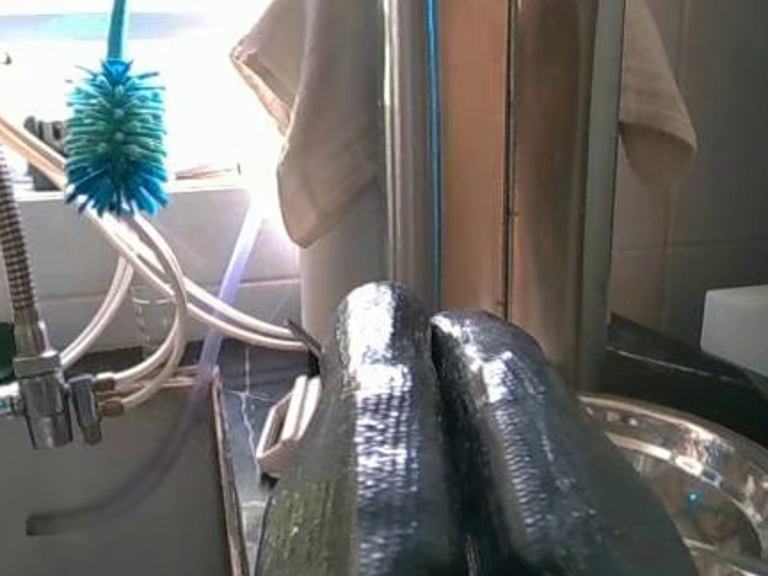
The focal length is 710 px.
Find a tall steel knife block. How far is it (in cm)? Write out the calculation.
Location: (504, 59)
Edge pixels: (386, 178), (614, 178)
Size in the image = 614 − 386 = 228 px
Actual size ≈ 10.7 cm
Depth = focal length × actual size / size in the image = 710 × 10.7 / 228 = 33.3 cm
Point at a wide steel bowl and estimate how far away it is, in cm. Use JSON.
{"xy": [729, 493], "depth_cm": 25.6}
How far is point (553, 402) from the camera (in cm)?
6.9
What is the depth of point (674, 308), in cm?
64.8
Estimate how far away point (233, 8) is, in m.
0.56
